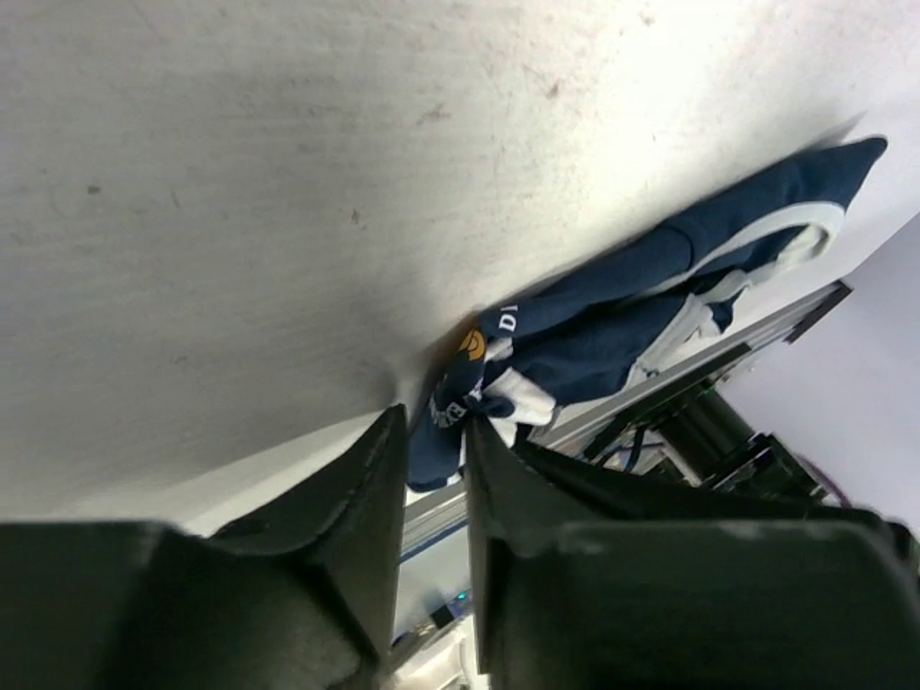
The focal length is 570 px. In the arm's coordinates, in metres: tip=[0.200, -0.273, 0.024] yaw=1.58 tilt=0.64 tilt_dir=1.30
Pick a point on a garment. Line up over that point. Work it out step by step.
Garment: at (598, 331)
Going straight down, the gripper lands at: (424, 398)
Gap right in the image: about 0.057 m
Gap up in the image: about -0.008 m, after correcting for the viewing angle (in raw pixels, the point is above the landing spot)
Image right, in the arm's axes = (cos(yaw), sin(yaw)) = (cos(1.58), sin(1.58)) = (-0.009, 1.000)
Image up, in the arm's axes = (-sin(yaw), cos(yaw)) = (-1.000, -0.009)
Move = gap right * image right + gap up * image up = 0.057 * (-0.009, 1.000) + (-0.008) * (-1.000, -0.009) = (0.007, 0.057) m
Target = tip + move = (0.200, -0.273) + (0.007, 0.057) = (0.207, -0.216) m
Distance to move = sqrt(0.007^2 + 0.057^2) = 0.057 m
Lined up to begin with (within 0.02 m)? 0.057 >= 0.02, so no
